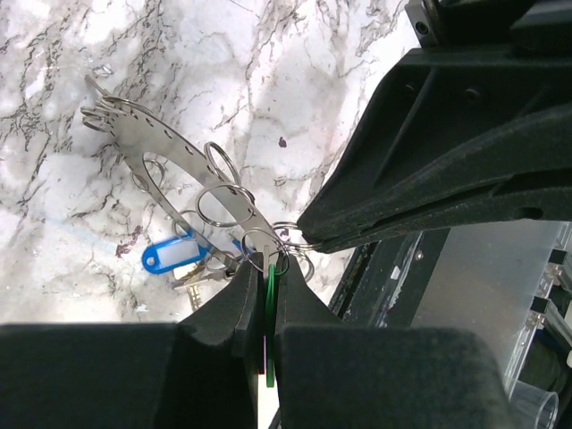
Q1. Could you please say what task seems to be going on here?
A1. Handling keys and metal rings

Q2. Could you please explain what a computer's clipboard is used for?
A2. It temporarily holds copied or cut data so that it can be pasted elsewhere.

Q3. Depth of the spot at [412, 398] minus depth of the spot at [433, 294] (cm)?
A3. -45.0 cm.

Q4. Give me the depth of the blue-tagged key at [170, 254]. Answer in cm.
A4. 25.7 cm.

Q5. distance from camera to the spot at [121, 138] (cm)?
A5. 21.9 cm.

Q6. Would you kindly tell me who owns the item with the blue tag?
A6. Sorry, the photo can't show that.

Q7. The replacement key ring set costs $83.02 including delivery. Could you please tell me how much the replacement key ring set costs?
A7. The replacement key ring set costs $83.02.

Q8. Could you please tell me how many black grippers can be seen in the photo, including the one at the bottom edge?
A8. There are two black grippers in view.

